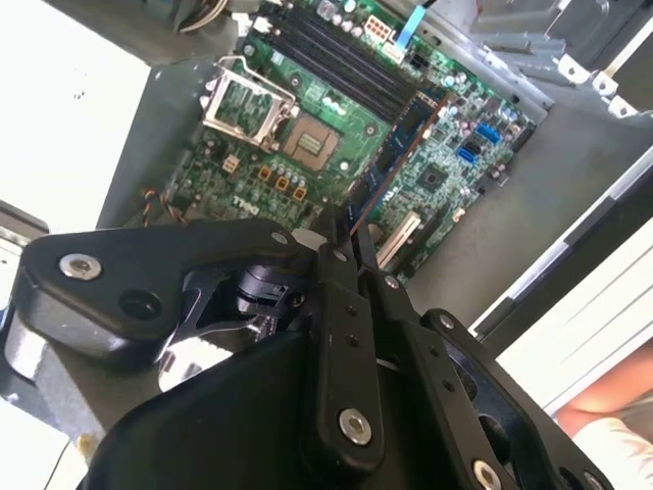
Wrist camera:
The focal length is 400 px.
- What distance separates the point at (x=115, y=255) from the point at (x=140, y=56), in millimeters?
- Around 170 millimeters.
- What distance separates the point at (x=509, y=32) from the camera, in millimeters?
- Around 241 millimeters.
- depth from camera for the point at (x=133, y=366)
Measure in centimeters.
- Around 6.8 centimeters.
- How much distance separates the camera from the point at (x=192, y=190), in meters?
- Around 0.380 meters.
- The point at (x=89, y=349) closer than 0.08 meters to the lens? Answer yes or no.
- Yes.
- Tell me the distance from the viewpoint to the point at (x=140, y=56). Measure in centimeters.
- Around 20.5 centimeters.
